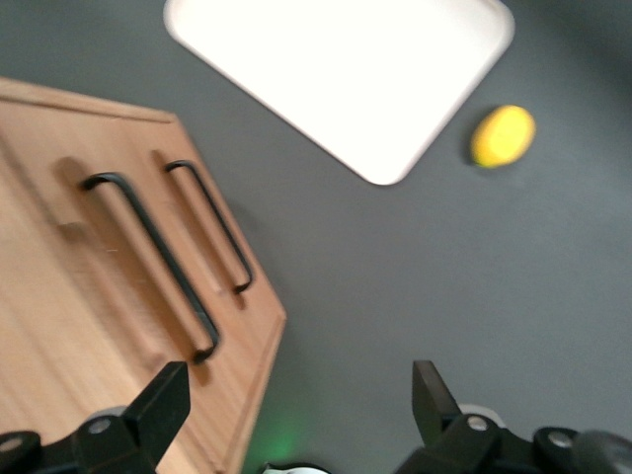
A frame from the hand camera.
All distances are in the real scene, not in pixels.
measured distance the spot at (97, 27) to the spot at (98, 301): 45.2 centimetres
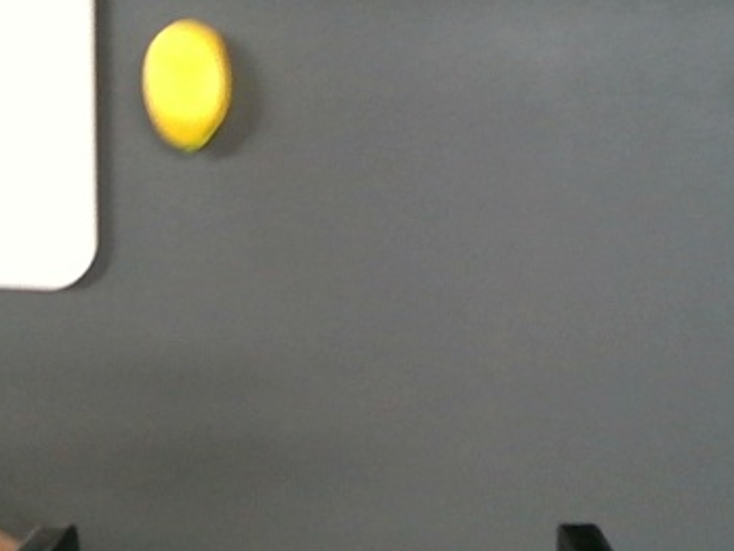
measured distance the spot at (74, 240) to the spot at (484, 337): 31.2 centimetres
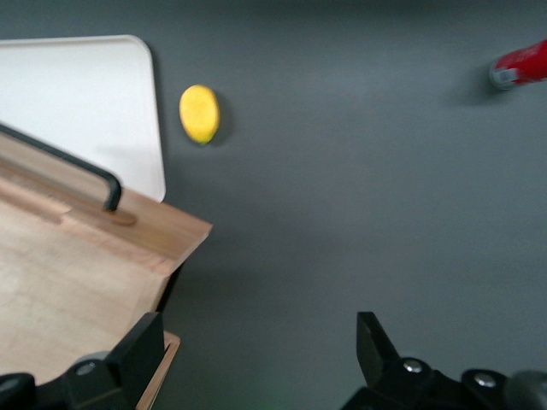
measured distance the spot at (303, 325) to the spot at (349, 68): 44.4 centimetres
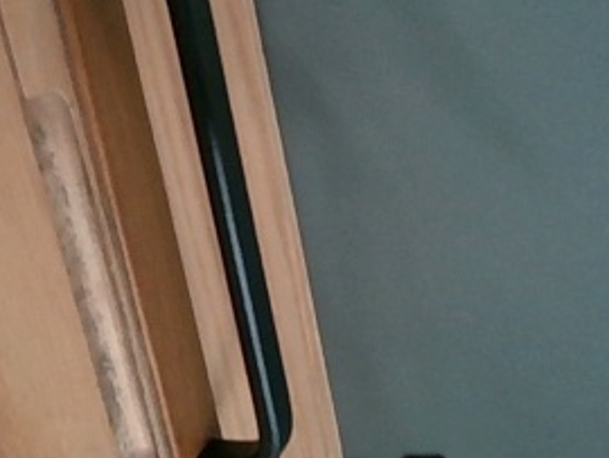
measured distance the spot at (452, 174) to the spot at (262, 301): 12.3 centimetres
